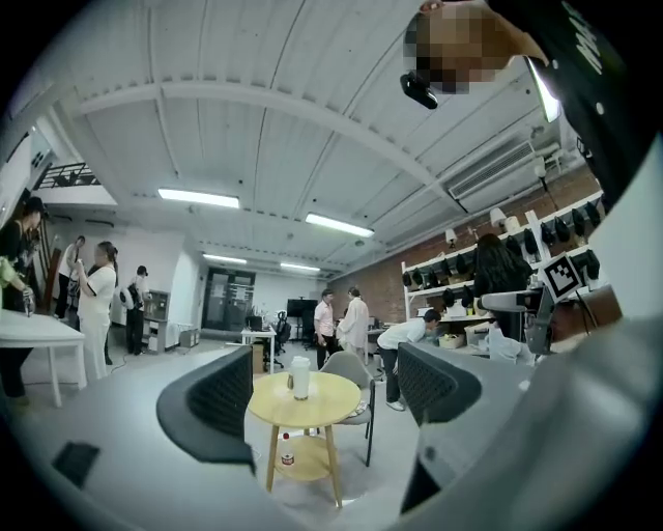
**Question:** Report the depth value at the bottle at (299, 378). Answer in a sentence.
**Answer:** Looking through the camera, the bottle at (299, 378) is about 0.63 meters away.

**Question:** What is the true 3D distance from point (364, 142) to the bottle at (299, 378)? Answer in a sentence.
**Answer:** Going straight from point (364, 142) to the bottle at (299, 378) covers 2.01 meters.

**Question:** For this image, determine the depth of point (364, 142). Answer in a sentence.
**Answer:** The camera depth at point (364, 142) is 1.36 meters.

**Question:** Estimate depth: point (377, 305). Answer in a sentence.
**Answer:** Point (377, 305) has a depth from the camera of 4.14 meters.

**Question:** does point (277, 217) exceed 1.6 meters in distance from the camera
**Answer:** Yes.

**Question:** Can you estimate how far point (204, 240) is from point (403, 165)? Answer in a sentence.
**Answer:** Point (403, 165) and point (204, 240) are 5.02 meters apart.

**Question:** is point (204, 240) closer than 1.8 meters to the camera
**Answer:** No.

